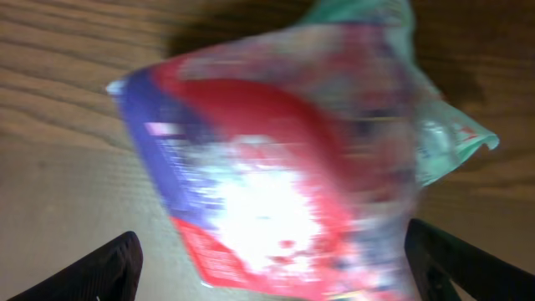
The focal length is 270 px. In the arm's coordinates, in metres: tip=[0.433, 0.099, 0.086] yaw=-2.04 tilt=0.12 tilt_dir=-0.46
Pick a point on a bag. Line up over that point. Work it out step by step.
Bag: at (284, 159)
Going straight down, the gripper lands at: (265, 160)
Offset right in the picture ≈ 0.007 m
Offset up in the picture ≈ 0.028 m
Picture right, in the arm's axes = (cos(yaw), sin(yaw)) = (cos(-2.04), sin(-2.04)) = (-0.452, -0.892)
Picture up, in the arm's axes = (-sin(yaw), cos(yaw)) = (0.892, -0.452)
Move = offset right × picture right + offset up × picture up = 0.007 × (-0.452, -0.892) + 0.028 × (0.892, -0.452) = (0.022, -0.019) m
New position = tip + move = (0.433, 0.099) + (0.022, -0.019) = (0.455, 0.080) m
Distance to move = √(0.022² + (-0.019)²) = 0.029 m
Already lined up (within 0.02 m)? 0.029 ≥ 0.02, so no
